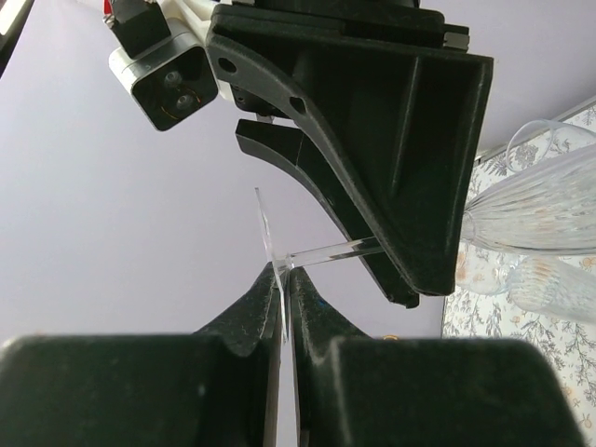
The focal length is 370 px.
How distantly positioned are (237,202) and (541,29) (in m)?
0.565

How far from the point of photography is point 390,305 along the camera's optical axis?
771mm

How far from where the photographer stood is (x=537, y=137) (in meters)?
0.664

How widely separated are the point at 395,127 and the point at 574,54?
23.80 inches

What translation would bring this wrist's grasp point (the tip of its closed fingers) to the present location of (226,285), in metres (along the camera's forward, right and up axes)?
(0.549, -0.121, -0.094)

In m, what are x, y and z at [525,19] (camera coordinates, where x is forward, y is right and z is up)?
(0.505, 0.329, 0.291)

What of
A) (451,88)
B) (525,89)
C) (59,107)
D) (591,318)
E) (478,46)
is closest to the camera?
(451,88)

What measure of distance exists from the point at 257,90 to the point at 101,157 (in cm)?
65.6

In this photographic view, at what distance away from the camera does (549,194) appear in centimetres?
14.3

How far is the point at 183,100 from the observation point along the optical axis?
18.9 centimetres

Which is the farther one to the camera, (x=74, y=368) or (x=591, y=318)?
(x=591, y=318)

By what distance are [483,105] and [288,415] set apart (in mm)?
674

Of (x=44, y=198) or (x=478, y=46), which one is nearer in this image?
(x=478, y=46)

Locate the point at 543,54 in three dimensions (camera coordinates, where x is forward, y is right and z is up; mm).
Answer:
(551, 386, 263)

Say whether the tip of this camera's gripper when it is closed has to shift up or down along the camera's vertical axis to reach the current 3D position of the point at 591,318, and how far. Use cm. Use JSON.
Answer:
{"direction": "down", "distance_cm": 10.0}

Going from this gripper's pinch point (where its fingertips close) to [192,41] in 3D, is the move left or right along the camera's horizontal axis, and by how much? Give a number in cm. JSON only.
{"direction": "left", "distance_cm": 4.4}

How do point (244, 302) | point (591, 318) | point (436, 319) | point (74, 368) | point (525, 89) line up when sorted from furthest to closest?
point (436, 319) > point (525, 89) > point (591, 318) > point (244, 302) > point (74, 368)

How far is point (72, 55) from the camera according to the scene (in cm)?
71.9

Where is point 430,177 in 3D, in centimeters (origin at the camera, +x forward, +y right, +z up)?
(12.7, 4.9, 1.7)

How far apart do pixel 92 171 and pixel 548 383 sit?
77.3cm

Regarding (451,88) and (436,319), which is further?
(436,319)

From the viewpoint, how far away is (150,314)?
657 millimetres

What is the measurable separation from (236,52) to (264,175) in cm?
63.6

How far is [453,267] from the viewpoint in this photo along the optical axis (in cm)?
12.0

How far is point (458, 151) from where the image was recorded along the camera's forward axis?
0.417ft

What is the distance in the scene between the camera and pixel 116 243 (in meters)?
0.669

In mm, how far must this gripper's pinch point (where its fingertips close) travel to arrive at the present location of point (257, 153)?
75
